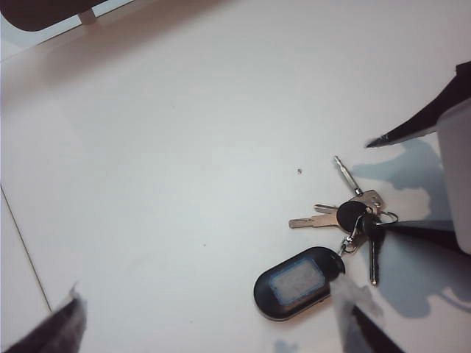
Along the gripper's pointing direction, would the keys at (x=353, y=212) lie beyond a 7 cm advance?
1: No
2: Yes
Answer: 2
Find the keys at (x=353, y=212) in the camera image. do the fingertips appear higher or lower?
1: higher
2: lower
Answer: 2
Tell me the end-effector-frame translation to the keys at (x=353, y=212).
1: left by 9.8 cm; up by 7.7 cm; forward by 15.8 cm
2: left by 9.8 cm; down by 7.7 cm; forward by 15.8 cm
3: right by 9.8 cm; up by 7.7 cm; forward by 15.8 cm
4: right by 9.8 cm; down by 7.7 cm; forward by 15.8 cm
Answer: 4
